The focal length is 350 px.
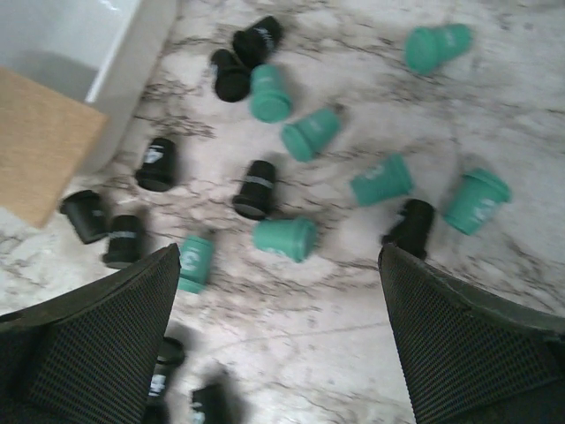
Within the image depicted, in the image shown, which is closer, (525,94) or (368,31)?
(525,94)

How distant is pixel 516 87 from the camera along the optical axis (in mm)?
280

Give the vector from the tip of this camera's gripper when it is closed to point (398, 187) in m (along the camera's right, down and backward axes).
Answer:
(0.090, -0.037, -0.106)

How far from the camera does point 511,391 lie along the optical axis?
0.065 m

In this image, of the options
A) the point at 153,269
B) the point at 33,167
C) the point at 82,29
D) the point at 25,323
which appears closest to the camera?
the point at 25,323

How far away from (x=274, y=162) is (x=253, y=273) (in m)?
0.098

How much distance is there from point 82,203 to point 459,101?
33.5 cm

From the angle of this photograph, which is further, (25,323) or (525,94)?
(525,94)

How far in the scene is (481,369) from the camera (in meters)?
0.074

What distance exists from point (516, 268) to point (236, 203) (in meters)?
0.216

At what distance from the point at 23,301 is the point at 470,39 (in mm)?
458

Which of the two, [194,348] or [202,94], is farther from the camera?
[202,94]

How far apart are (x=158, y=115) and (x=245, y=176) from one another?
0.418 feet

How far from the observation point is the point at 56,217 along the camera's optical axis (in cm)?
33.7

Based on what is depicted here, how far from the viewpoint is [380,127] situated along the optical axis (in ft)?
0.968

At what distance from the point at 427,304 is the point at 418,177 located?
0.201 m

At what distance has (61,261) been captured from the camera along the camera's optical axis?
1.071 feet

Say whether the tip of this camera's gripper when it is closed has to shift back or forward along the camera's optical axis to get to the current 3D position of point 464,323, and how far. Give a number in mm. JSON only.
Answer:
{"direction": "back", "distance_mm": 68}

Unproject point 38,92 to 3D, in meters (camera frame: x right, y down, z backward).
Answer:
(-0.199, -0.098, -0.277)

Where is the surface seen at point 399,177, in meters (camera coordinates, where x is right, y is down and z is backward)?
(0.084, -0.027, -0.252)

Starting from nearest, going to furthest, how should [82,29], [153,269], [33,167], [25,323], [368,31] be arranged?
[25,323], [153,269], [33,167], [368,31], [82,29]

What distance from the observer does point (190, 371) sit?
0.284m

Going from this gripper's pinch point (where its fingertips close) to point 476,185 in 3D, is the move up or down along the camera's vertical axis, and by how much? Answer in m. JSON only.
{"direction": "up", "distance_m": 0.038}

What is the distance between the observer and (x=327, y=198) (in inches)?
11.47

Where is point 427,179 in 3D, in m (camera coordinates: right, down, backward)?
(0.116, -0.028, -0.279)

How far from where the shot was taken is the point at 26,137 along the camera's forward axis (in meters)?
0.268

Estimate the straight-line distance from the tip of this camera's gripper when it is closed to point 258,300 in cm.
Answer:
14.7
